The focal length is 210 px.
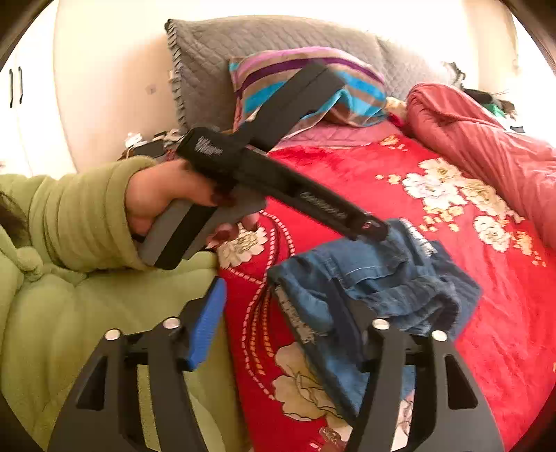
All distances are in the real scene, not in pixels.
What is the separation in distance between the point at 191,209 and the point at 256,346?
14.7 centimetres

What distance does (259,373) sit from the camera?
0.564 feet

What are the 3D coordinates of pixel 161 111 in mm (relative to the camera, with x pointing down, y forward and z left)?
(-626, 881, 604)

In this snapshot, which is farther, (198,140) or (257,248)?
(257,248)

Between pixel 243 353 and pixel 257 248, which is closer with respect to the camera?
pixel 243 353

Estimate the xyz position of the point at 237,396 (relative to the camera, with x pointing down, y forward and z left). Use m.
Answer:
(0.174, 0.172, 0.040)

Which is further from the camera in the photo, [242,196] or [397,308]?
[397,308]

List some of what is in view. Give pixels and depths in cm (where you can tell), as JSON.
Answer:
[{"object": "green padded garment", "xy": [87, 313]}, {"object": "striped pillow", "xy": [266, 85], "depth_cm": 56.9}, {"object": "pants", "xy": [379, 278], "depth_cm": 19.3}]

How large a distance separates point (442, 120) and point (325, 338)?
2.902ft

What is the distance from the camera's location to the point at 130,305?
18.4 cm

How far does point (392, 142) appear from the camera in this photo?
0.619m

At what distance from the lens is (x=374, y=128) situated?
66.1 cm

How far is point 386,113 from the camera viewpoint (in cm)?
69.1

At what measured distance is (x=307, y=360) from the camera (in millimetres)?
167

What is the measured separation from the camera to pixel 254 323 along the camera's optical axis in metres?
0.213

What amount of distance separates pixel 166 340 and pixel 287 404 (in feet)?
0.474

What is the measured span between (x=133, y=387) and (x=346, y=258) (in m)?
0.205

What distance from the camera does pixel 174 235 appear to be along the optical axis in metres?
0.156
